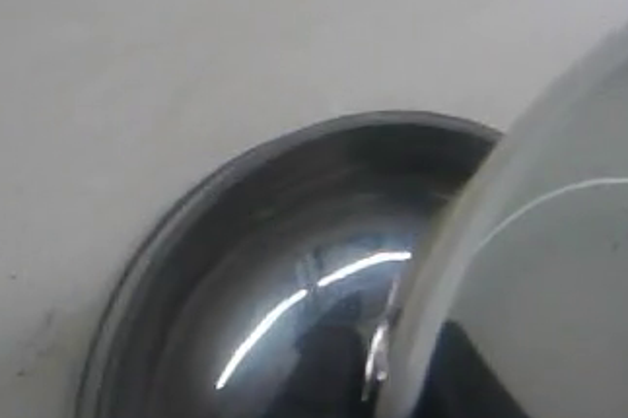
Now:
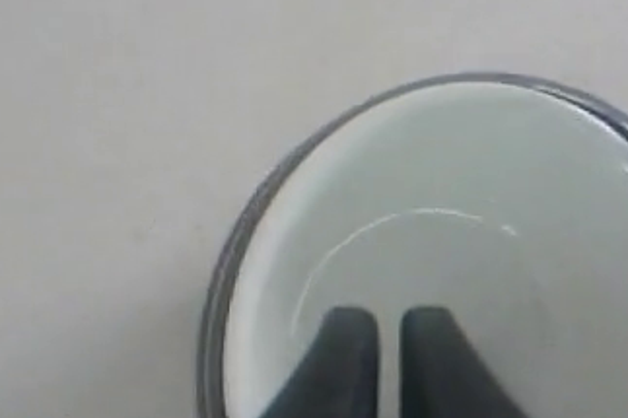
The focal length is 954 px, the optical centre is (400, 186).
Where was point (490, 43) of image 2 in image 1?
[366, 69]
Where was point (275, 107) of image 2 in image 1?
[120, 129]
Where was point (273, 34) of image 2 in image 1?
[122, 44]
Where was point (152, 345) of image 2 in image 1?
out of view
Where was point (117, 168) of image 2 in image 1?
out of view
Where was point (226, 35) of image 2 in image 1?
[66, 43]
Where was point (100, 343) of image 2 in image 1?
out of view
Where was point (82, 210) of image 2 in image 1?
out of view
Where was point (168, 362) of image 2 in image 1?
out of view
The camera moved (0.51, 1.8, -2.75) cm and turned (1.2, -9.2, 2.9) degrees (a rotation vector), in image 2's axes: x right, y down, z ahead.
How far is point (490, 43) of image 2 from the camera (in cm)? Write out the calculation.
In image 1: (366, 69)
Lens distortion: small
Corrected for the turn = (366, 69) rotated by (-1.2, 9.2, -2.9) degrees = (514, 87)
Parallax in y = 87 - 43 = 44 px
Pixels from centre = 87 - 186 = -99 px
Depth = (focal length * move down - pixels from centre * move ahead) / parallax = (954 * 1.8 - (-99) * (-2.75)) / 44 = (1717.2 - 272.25) / 44 = 1444.95 / 44 = 32.8 cm
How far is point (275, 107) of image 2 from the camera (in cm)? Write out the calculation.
In image 1: (120, 129)
Lens distortion: small
Corrected for the turn = (120, 129) rotated by (-1.2, 9.2, -2.9) degrees = (278, 161)
Parallax in y = 161 - 107 = 54 px
Pixels from centre = 161 - 186 = -25 px
Depth = (focal length * move down - pixels from centre * move ahead) / parallax = (954 * 1.8 - (-25) * (-2.75)) / 54 = (1717.2 - 68.75) / 54 = 1648.45 / 54 = 30.5 cm
